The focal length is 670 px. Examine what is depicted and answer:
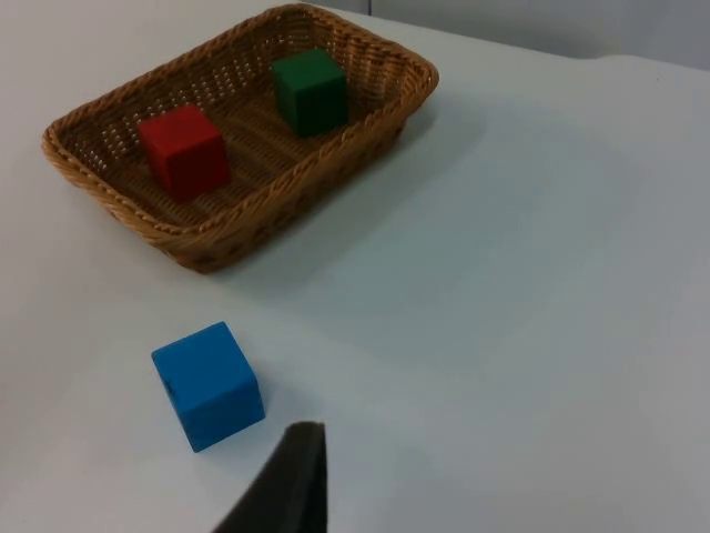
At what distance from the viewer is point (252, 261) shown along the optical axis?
52.4 centimetres

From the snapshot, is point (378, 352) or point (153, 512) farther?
point (378, 352)

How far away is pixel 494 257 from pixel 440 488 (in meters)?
0.194

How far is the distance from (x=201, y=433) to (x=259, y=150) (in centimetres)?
27.9

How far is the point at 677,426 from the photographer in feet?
1.400

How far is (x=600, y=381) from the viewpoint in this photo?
449 mm

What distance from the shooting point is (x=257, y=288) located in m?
0.506

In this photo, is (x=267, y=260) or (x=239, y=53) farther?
(x=239, y=53)

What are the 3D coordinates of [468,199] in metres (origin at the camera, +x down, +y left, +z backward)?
(-0.072, -0.096, -0.564)

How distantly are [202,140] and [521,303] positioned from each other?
27.1 centimetres

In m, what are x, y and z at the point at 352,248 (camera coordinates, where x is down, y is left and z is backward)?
(-0.030, 0.001, -0.531)

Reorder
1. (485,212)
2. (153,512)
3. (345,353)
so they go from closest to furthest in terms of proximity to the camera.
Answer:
(153,512) < (345,353) < (485,212)

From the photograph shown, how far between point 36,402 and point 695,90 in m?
0.635

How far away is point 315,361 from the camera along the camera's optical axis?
1.518 ft

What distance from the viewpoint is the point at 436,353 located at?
0.465 metres

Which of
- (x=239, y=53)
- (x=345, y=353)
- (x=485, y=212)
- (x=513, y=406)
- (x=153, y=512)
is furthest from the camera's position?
(x=239, y=53)

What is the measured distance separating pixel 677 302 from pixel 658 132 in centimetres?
20.1

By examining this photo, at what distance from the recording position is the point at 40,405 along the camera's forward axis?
44.5 cm

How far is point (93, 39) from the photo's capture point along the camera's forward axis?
73.6 centimetres

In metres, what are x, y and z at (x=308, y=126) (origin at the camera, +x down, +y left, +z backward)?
(-0.141, 0.039, -0.596)

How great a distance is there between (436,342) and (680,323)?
0.172 metres

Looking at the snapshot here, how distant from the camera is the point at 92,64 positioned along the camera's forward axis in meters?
0.704

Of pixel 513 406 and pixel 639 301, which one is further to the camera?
pixel 639 301
